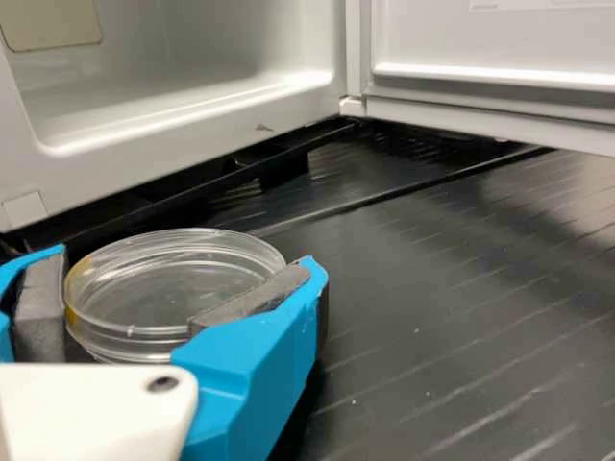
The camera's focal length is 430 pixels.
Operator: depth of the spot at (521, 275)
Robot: 0.229 m from the camera.
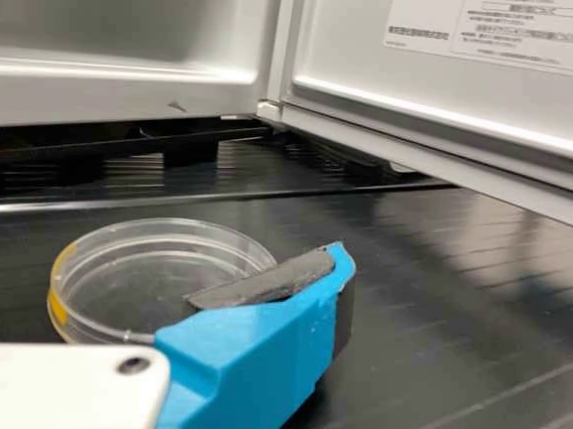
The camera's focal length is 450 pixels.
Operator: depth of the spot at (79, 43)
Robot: 0.572 m from the camera.
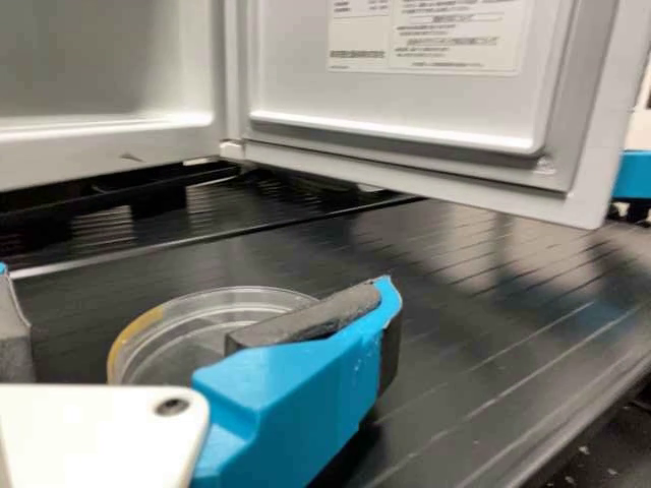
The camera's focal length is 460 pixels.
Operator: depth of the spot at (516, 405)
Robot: 0.184 m from the camera.
